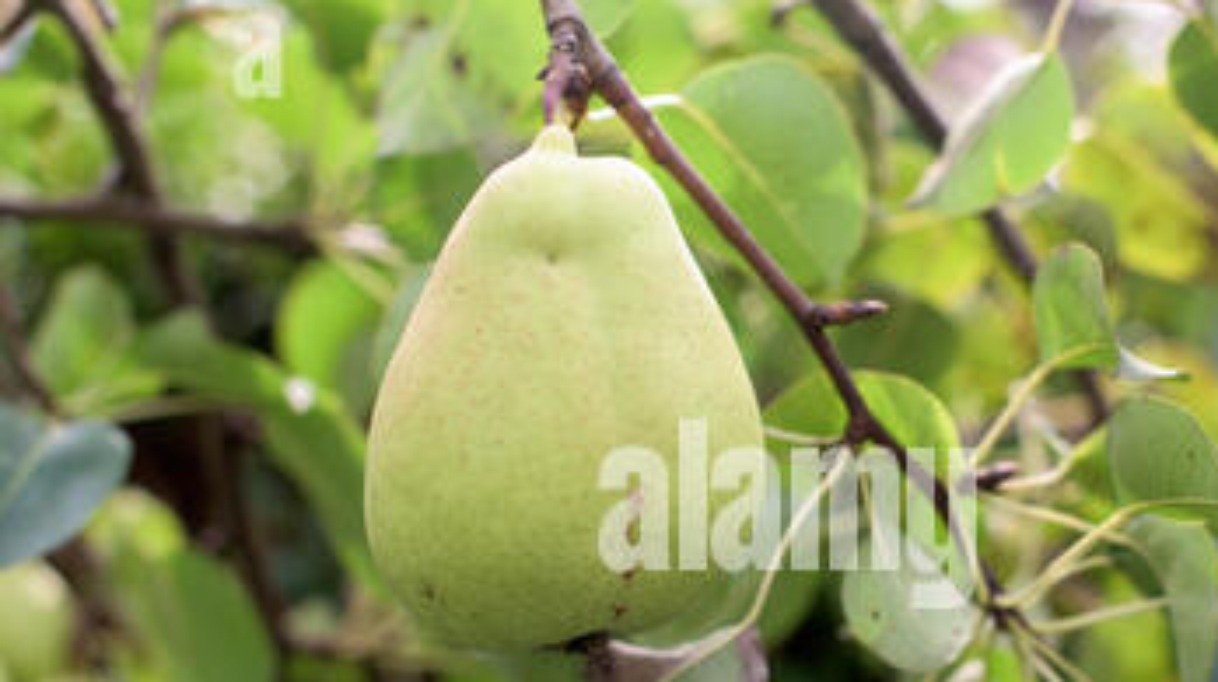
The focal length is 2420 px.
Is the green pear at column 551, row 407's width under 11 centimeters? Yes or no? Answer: yes
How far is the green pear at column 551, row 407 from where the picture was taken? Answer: about 403 millimeters
